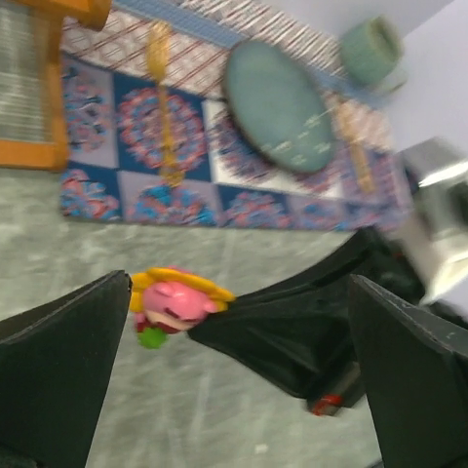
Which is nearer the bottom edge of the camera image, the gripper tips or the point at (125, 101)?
The gripper tips
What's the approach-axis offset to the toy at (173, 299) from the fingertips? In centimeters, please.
1.7 cm
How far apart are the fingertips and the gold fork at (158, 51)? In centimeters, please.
40.7 cm
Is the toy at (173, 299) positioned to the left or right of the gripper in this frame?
Left
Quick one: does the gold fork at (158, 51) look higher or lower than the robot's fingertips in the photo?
Higher
